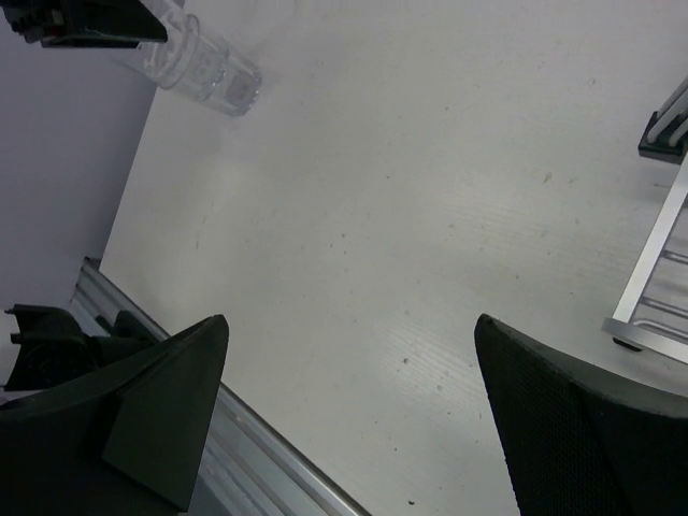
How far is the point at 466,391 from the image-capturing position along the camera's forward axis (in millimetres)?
282

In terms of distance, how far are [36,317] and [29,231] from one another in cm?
28.8

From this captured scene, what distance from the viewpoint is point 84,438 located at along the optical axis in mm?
69

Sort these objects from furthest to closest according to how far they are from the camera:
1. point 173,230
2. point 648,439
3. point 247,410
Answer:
point 173,230, point 247,410, point 648,439

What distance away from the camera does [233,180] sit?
492mm

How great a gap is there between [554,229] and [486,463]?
0.506 ft

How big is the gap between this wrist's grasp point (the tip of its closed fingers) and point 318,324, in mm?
228

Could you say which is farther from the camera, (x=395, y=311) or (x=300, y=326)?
(x=300, y=326)

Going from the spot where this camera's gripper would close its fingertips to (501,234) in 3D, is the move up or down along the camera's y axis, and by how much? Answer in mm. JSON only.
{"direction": "up", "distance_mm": 38}

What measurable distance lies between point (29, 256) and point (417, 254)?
64.3cm

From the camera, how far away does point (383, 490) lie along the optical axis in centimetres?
30.7

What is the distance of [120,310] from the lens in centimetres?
60.5

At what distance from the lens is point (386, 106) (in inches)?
14.44

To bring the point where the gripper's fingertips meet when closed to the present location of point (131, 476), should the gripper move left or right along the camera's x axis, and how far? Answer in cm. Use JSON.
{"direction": "left", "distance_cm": 4.3}

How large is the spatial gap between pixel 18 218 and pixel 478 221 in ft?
2.22

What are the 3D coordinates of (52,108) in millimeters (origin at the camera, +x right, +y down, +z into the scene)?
(-443, -231, 615)

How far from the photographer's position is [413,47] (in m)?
0.36

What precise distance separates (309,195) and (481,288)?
0.20 meters

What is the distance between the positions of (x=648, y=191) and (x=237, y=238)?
375 mm

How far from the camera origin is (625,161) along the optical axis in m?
0.25

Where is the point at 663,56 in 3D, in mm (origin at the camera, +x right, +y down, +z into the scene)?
(181, -121, 243)

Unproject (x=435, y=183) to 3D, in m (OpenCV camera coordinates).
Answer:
(0.064, -0.062, 0.323)

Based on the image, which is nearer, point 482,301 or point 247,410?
point 482,301

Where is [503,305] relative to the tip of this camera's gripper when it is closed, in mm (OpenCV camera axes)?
(100, 9, 127)

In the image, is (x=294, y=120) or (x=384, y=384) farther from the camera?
(x=294, y=120)

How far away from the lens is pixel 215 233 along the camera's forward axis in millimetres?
496

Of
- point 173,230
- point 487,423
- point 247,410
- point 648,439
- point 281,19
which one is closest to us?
point 648,439
